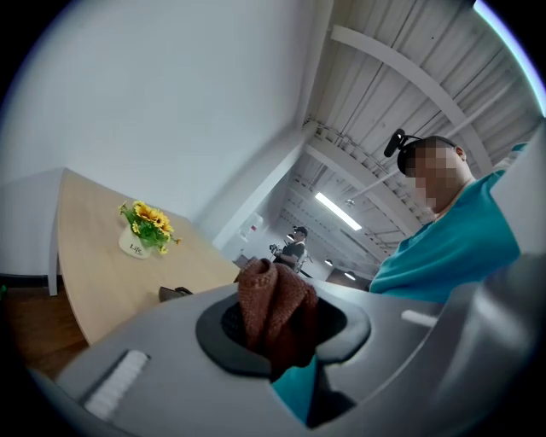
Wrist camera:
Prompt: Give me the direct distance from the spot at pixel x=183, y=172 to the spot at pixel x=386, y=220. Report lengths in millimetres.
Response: 3453 millimetres

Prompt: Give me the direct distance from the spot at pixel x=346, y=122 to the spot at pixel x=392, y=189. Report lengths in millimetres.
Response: 1337 millimetres

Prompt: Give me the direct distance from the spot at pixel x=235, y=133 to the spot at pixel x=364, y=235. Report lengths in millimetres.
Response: 4063 millimetres

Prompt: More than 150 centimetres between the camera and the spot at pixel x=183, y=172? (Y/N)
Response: N

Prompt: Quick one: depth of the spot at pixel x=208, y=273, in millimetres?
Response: 594 millimetres

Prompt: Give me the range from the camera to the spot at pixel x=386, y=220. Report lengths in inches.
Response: 90.8 inches

